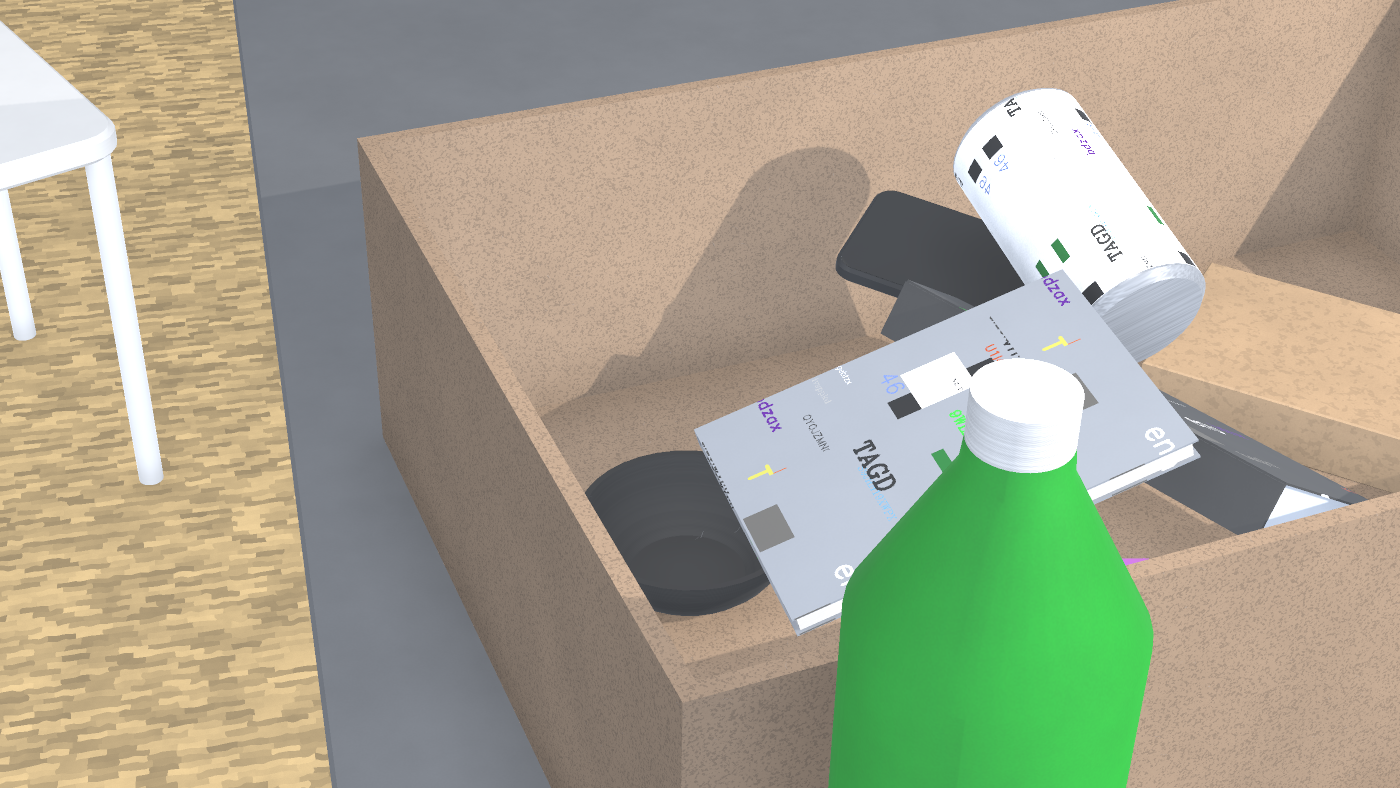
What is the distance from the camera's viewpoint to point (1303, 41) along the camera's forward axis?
1.127 m

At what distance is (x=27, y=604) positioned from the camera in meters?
2.241

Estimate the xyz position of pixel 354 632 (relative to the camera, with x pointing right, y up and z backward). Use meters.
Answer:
(-0.155, -0.107, -0.920)

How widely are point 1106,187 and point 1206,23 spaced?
23.9 centimetres

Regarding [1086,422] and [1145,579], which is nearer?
[1145,579]

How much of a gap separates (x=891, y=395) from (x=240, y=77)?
262.6 centimetres

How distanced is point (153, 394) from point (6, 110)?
0.482 meters

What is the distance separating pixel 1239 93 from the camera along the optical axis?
1129mm

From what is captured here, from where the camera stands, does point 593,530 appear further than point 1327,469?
No

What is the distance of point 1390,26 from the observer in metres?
1.146

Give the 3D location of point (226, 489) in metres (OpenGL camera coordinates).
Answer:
(-0.557, -0.112, -2.414)

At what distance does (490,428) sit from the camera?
0.812 metres

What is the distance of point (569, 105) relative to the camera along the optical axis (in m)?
0.975

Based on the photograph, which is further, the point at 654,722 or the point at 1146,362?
the point at 1146,362

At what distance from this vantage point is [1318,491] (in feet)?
2.751

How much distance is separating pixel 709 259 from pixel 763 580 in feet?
0.697

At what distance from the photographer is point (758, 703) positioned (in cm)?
65.6
